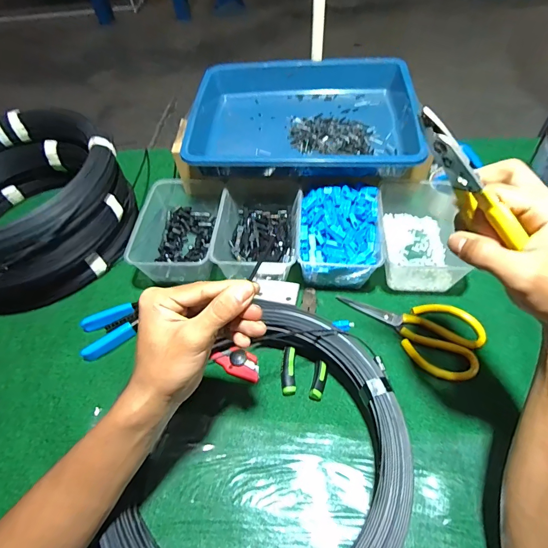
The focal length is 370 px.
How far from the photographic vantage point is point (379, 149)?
22.78 inches

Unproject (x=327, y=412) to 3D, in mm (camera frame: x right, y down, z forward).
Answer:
(62, 161, 430)

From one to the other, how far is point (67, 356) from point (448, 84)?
2596mm

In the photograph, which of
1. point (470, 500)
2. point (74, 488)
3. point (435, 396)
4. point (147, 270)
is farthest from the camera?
point (147, 270)

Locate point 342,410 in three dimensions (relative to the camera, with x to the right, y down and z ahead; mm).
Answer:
(80, 158, 430)

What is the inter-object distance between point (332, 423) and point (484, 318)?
0.25 m

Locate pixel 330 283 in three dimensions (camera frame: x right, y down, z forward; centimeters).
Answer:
(8.1, 1.4, 52.8)

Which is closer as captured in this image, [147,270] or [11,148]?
[147,270]

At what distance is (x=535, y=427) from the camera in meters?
0.28

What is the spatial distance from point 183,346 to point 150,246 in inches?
14.63

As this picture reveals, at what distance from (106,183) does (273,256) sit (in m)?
0.26

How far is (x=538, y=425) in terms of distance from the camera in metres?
0.28

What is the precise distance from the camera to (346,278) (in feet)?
1.69

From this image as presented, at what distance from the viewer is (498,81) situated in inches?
84.20

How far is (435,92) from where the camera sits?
2275 millimetres

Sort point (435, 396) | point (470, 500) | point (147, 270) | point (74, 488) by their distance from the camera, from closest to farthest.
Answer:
point (74, 488) < point (470, 500) < point (435, 396) < point (147, 270)

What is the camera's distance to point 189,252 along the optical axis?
58.9cm

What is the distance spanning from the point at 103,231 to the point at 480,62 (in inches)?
106.02

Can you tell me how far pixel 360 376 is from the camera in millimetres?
396

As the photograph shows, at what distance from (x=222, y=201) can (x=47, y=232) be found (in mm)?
236

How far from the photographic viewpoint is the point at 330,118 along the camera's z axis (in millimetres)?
626

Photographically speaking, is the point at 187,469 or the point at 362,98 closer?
the point at 187,469

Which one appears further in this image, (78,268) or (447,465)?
(78,268)
